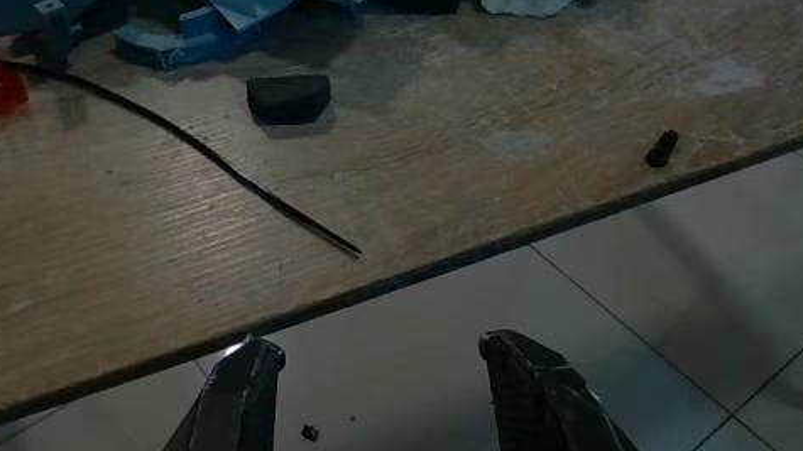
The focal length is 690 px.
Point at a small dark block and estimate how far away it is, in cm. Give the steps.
Pixel: (281, 100)
Endpoints: (249, 103), (330, 98)
Apparent size = sqrt((330 - 249)^2 + (103 - 98)^2) = 81 px
Actual size: about 3.3 cm
Distance = focal length * actual size / apparent size = 690 * 3.3 / 81 = 28.1 cm
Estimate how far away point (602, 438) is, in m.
0.080
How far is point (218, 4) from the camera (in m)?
0.298
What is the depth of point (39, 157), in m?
0.272
